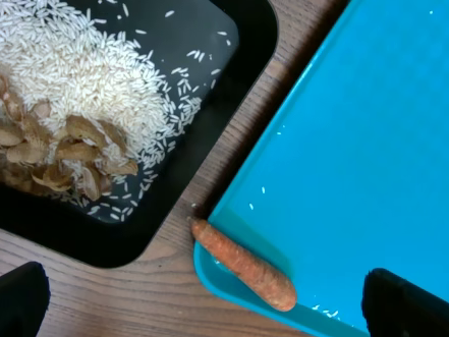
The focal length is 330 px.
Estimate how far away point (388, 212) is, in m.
0.287
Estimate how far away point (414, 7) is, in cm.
23.6
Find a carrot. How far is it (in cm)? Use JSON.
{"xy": [257, 273], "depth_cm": 24.3}
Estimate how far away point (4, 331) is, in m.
0.079
